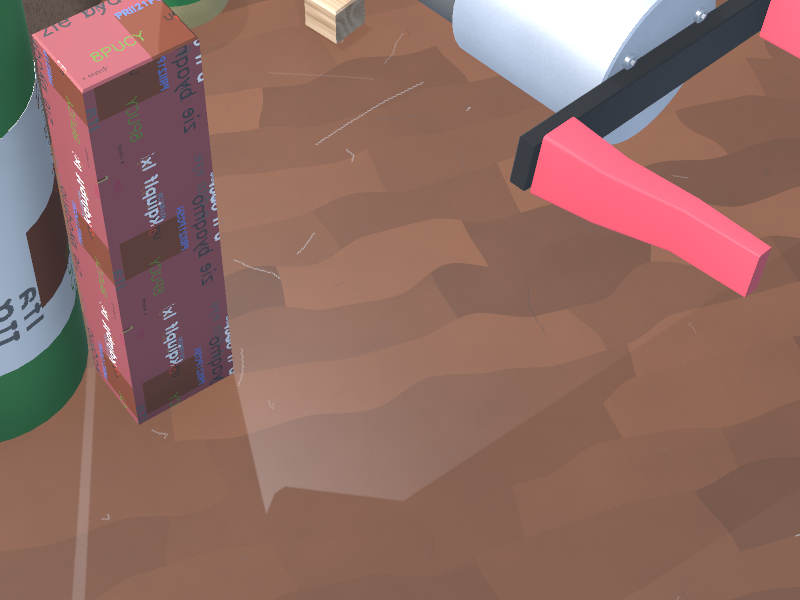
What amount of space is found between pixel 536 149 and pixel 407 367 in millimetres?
285

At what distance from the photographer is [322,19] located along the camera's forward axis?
92.6 centimetres

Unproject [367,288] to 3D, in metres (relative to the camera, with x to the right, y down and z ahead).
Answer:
(-0.014, -0.005, 0.837)

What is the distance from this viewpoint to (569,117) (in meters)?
0.546

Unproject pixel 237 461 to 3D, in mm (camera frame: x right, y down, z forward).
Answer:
(-63, 63, 782)

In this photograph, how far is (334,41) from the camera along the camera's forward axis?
0.930 meters

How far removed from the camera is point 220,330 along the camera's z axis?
78.3cm

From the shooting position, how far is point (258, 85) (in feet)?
2.999

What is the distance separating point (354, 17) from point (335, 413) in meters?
0.221

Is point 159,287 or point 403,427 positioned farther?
point 403,427

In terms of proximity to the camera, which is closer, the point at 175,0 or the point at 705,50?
the point at 705,50

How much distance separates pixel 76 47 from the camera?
2.174ft

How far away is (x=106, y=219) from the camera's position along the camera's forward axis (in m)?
0.698

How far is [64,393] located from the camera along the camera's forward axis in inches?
31.28

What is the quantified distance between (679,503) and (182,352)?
20.1 cm

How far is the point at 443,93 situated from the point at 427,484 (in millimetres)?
214

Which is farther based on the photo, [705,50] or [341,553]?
[341,553]
